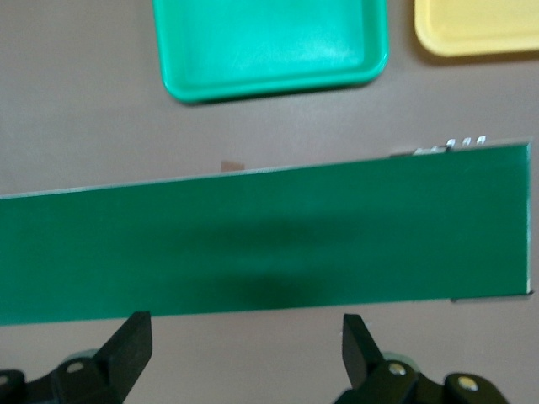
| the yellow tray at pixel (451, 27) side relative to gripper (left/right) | Right |
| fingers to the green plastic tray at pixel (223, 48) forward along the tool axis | 24.6 centimetres |
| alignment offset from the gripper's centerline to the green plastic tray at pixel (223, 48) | 4.4 centimetres to the left and 21.6 centimetres up |
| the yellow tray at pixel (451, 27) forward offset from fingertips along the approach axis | 22.1 centimetres |
